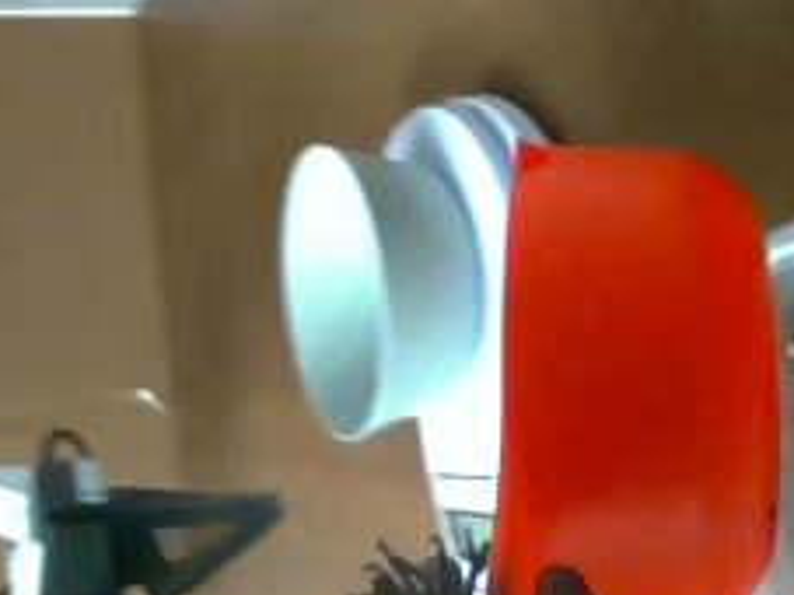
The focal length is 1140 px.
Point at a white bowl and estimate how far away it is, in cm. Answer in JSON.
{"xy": [376, 239], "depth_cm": 41.7}
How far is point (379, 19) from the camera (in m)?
0.629
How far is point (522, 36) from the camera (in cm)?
48.9
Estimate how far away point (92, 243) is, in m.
1.188
